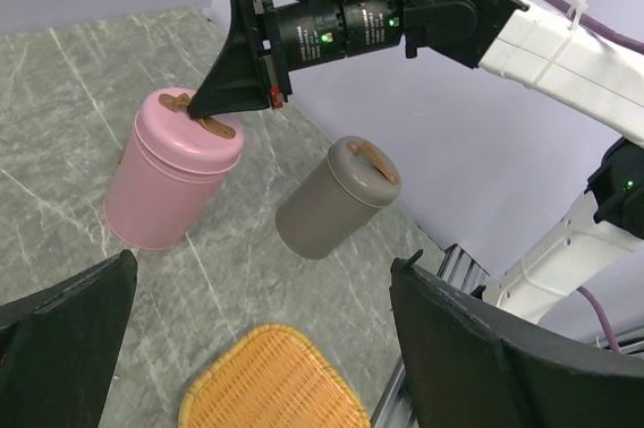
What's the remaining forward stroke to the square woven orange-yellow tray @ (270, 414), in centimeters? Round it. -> About 6 cm
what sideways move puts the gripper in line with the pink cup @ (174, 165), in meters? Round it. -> Left by 0.10 m
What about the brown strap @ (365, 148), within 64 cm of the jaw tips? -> Yes
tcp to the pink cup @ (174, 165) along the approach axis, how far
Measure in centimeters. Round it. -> About 22 cm
